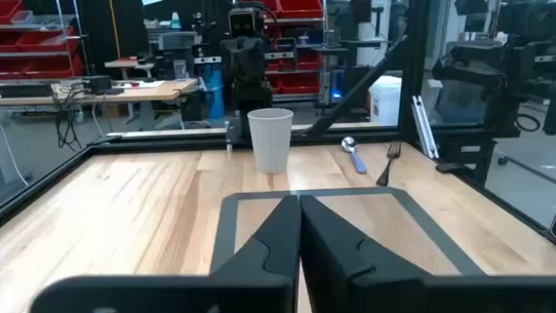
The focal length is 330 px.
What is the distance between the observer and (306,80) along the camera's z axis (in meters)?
4.78

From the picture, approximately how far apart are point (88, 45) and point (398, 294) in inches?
210.98

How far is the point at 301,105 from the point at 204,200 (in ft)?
14.42

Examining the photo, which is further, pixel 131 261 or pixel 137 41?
pixel 137 41

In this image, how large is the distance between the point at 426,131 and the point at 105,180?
0.66 m

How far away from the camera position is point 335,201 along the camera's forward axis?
52.2 centimetres

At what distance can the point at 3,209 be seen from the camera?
1.572 feet

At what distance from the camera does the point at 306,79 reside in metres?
4.78

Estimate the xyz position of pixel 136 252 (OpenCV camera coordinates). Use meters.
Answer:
(-0.173, 0.118, 0.402)

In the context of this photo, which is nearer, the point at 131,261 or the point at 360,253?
the point at 360,253

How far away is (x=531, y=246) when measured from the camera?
406 millimetres

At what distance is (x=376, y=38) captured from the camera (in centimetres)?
451.3

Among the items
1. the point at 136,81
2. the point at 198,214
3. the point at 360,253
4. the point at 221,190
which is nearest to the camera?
the point at 360,253

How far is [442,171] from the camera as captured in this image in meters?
0.62

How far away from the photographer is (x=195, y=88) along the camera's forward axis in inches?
90.11

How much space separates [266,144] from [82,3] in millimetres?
4922

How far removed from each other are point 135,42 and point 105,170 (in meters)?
4.44

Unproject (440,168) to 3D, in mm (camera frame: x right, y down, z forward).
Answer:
(304, 23, 627)

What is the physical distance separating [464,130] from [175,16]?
4.29m

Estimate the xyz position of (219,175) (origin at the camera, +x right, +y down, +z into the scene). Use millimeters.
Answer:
(-111, 36, 621)

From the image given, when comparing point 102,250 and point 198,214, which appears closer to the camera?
point 102,250

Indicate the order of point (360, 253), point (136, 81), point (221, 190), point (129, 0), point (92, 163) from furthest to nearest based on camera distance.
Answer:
point (129, 0)
point (136, 81)
point (92, 163)
point (221, 190)
point (360, 253)

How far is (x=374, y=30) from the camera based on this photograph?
451.6 centimetres
